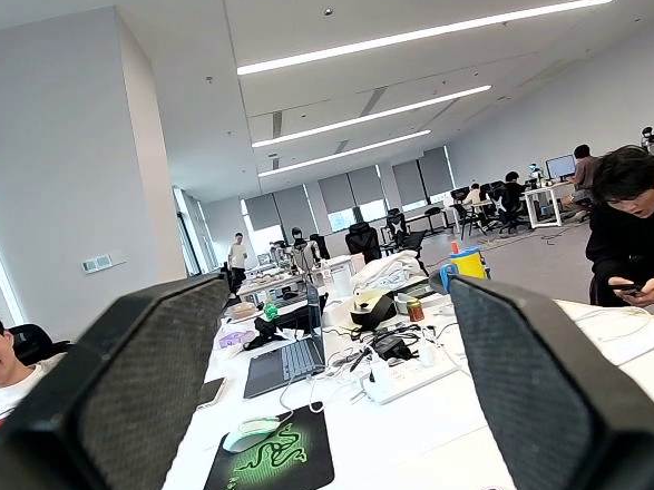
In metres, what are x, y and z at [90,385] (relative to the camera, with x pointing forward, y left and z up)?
(0.053, 0.037, -0.022)

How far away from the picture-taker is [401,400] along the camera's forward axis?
69.9 centimetres

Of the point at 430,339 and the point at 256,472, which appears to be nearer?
the point at 256,472

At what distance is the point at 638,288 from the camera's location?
1027mm

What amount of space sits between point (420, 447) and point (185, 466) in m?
0.498

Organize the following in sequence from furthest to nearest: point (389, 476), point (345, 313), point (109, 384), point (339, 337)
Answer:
point (345, 313) > point (339, 337) > point (389, 476) > point (109, 384)

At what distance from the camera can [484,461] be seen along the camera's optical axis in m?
0.474

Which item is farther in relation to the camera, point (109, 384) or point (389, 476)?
point (389, 476)

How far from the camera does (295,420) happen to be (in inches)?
29.45

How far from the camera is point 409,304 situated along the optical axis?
3.793 feet

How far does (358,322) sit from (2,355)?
117.9cm

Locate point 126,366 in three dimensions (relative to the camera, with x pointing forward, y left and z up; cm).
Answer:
(6.0, 3.5, -2.2)

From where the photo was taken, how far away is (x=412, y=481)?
0.477 metres

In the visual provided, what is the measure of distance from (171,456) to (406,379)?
74.4cm

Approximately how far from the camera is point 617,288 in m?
1.071

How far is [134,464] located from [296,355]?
44.09 inches

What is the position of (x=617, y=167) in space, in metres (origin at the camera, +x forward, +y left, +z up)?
(1.055, -0.916, 0.244)

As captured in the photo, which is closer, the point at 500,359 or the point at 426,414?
the point at 500,359

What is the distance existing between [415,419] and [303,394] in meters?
0.332

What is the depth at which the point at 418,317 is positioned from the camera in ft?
3.751

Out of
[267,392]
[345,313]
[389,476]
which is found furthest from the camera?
[345,313]

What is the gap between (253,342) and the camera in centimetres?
138.7

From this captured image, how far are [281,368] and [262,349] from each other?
286 mm
